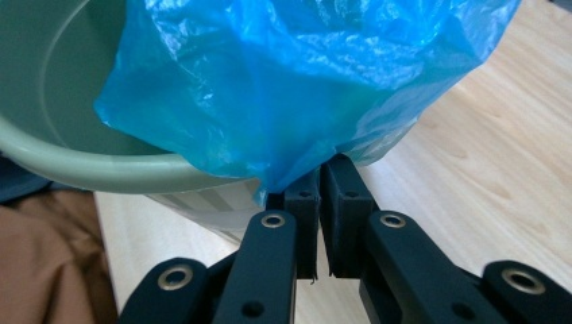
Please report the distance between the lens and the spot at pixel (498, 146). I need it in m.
Roughly 0.286 m.
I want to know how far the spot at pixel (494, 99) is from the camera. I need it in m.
Roughly 0.314 m.
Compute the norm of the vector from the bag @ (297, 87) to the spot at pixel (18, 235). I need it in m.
Roughly 0.361 m.
